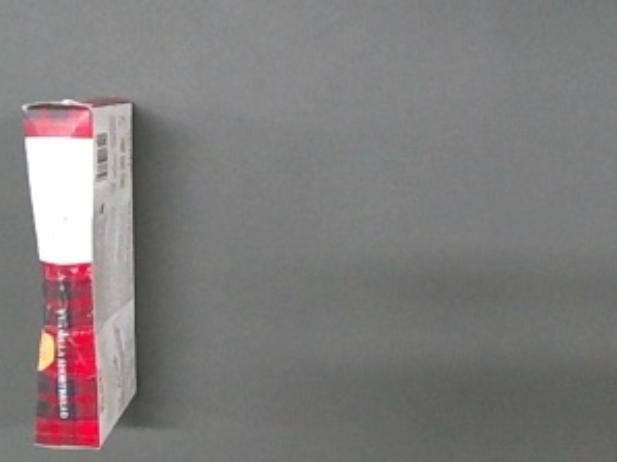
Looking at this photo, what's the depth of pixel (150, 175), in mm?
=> About 533 mm.
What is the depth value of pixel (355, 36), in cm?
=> About 51.5 cm.
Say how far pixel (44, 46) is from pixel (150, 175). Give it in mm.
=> About 104 mm.
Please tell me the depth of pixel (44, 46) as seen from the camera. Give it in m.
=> About 0.516 m.
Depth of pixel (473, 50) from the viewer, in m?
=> About 0.516 m.
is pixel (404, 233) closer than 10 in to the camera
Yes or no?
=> No.
